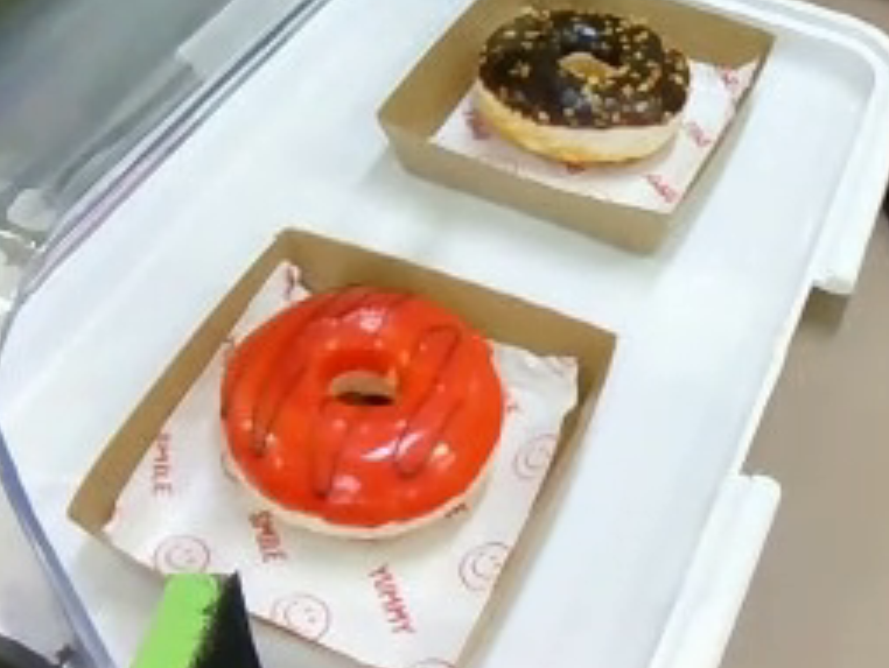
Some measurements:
Would the little brown cardboard tray seen at (715, 40) be cut away before the middle if you cropped the photo bit by bit from its right side? yes
Panning which way, left or right, would be sensible if you want the little brown cardboard tray seen at (715, 40) centred in the shot? right
